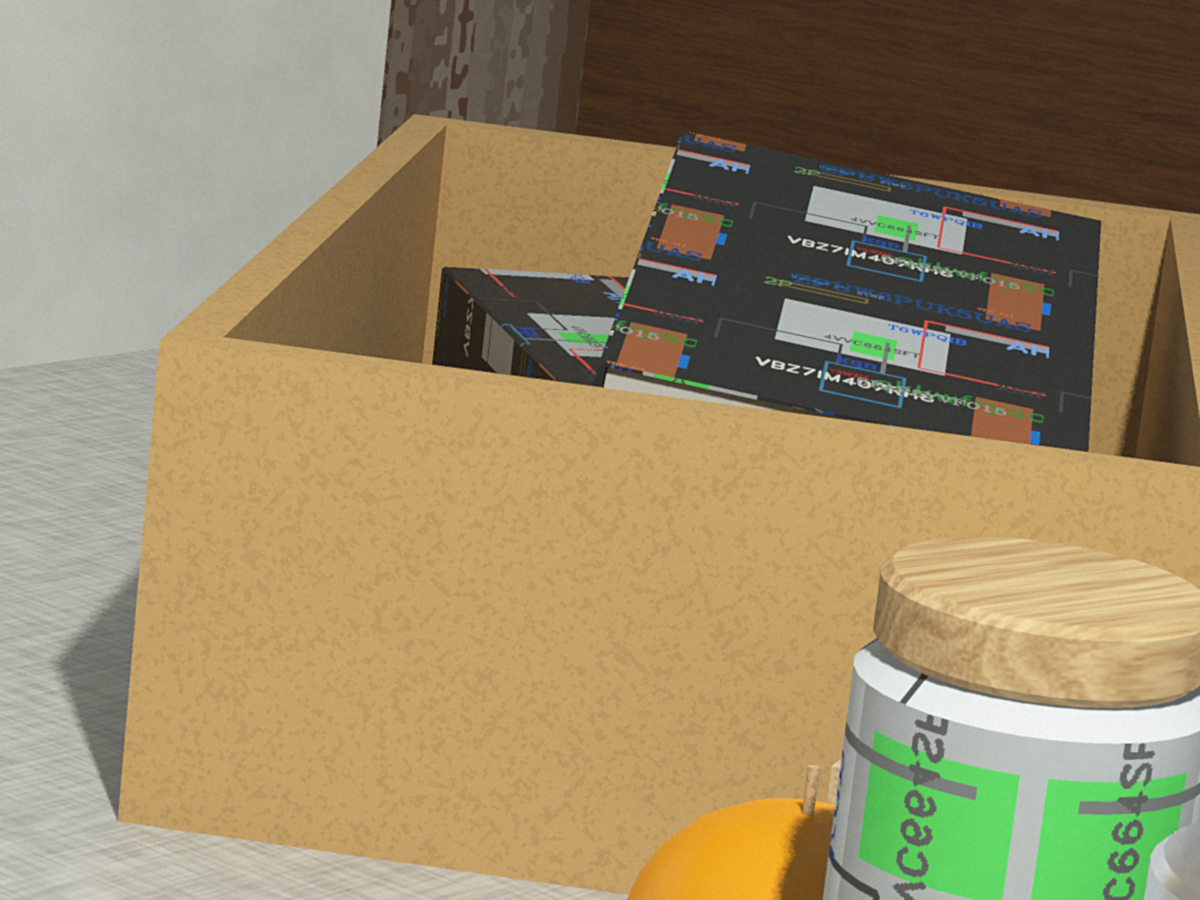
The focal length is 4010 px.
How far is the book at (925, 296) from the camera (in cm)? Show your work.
Real size ≈ 13.0 cm
Endpoints: (636, 258), (1095, 319)
Size in pixels = sqrt((1095 - 636)^2 + (319 - 258)^2) = 463 px
Distance from the camera = focal length * real size / size in pixels = 4010 * 13.0 / 463 = 112.6 cm
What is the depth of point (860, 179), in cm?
118.4
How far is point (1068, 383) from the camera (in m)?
1.07
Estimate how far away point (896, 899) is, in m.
0.73
